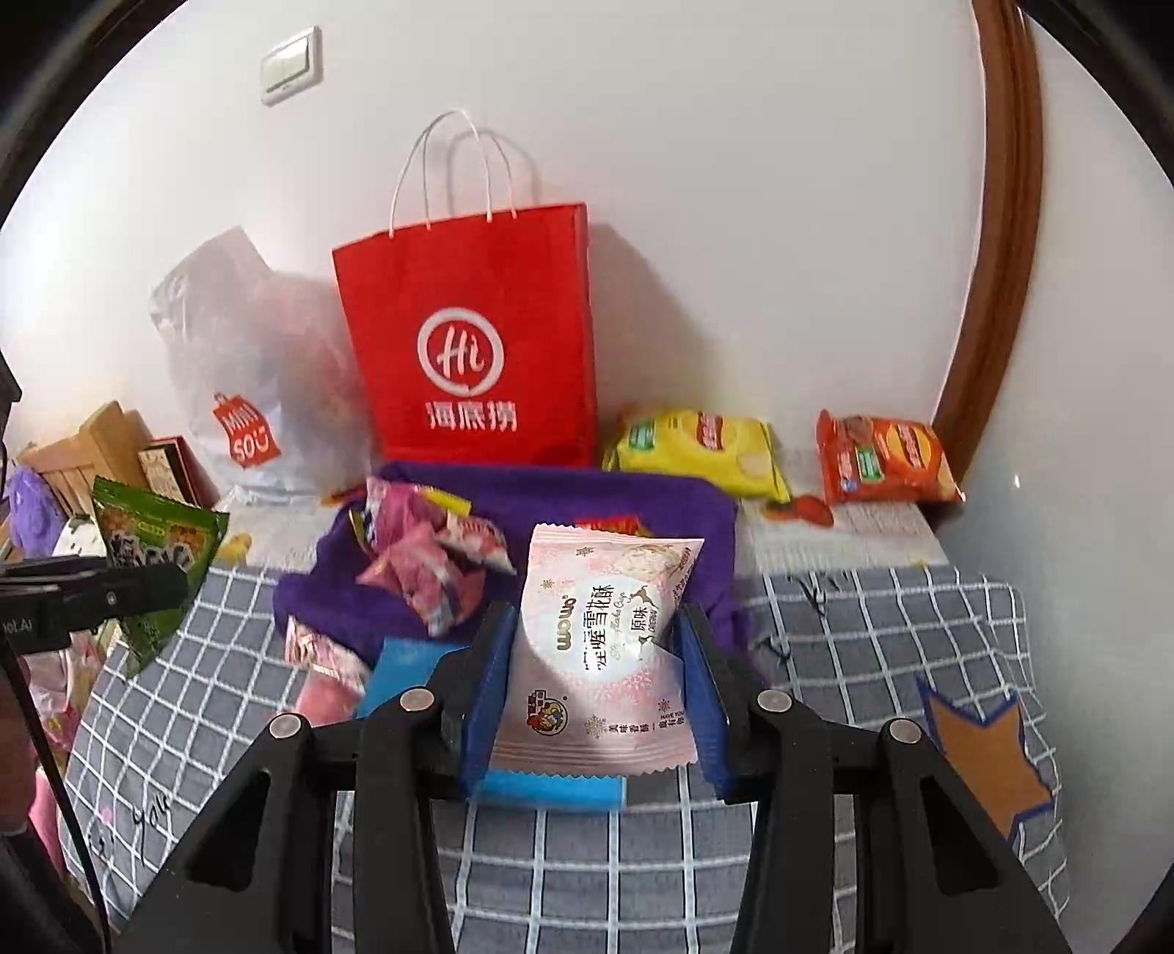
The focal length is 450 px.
Answer: to be horizontally centred in the photo, the purple towel @ [356, 614] moves right.
With the pink pastry packet @ [593, 697] as reference, camera depth of the red bag @ [467, 316]: farther.
In this picture, the red bag @ [467, 316] is positioned, with respect to the yellow packet @ [731, 452], to the left.
Sliding the red bag @ [467, 316] over to the purple towel @ [356, 614] would move it in the image in this vertical direction: down.
The depth of the pink pastry packet @ [593, 697] relative to the yellow packet @ [731, 452], from the camera's perspective: closer.
In image terms, the vertical direction the yellow packet @ [731, 452] must move to reach the pink pastry packet @ [593, 697] is down.
To place the pink pastry packet @ [593, 697] at the purple towel @ [356, 614], the robot would have to move it horizontally to the left in the image.
the depth move for the purple towel @ [356, 614] to reach the pink pastry packet @ [593, 697], relative to the camera, is closer
